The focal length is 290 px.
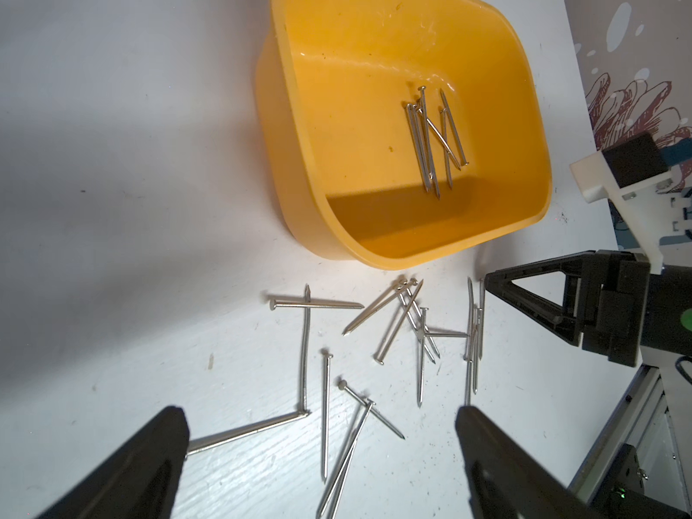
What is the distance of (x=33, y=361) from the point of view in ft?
0.380

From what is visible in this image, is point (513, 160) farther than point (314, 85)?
Yes

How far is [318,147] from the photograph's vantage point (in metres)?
0.205

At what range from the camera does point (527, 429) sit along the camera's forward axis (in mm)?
329

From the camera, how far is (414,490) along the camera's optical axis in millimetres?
230

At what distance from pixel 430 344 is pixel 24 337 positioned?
0.837 feet

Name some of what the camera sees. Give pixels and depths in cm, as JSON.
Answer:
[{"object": "loose nails", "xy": [387, 345], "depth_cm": 22.3}]

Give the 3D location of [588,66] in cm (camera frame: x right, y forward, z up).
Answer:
(45.3, 57.7, 34.0)

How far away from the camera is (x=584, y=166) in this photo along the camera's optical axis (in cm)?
22.2

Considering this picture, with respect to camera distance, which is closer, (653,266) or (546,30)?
(653,266)

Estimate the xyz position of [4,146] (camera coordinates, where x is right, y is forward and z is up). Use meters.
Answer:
(-0.150, 0.115, 0.046)

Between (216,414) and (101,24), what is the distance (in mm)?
202

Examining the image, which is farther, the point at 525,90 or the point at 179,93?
the point at 525,90

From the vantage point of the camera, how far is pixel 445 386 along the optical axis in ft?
0.858

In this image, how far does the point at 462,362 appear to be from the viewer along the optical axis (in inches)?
10.97

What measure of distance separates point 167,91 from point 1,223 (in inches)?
3.82

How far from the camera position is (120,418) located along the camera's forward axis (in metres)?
0.131

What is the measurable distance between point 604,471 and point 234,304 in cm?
54.2
